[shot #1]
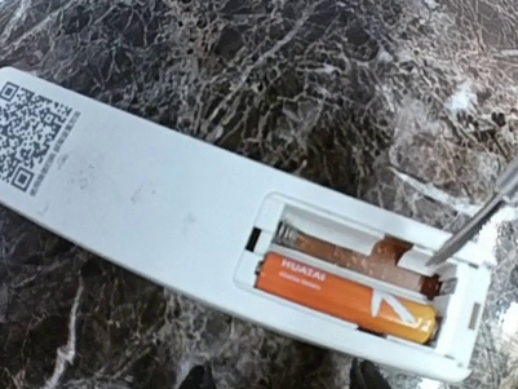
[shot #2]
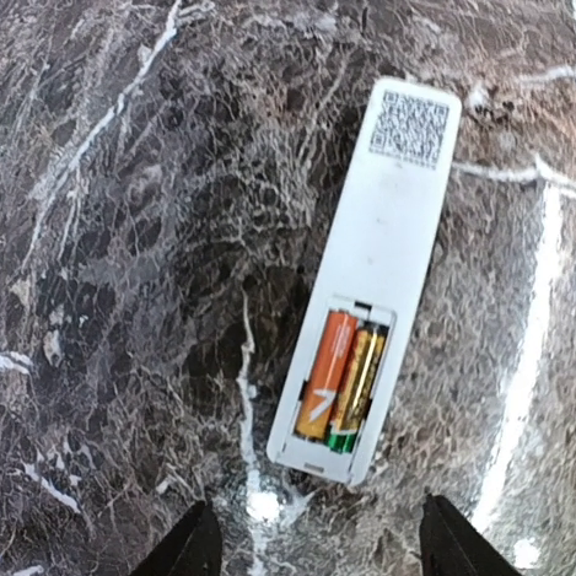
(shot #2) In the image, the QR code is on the right.
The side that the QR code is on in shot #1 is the left.
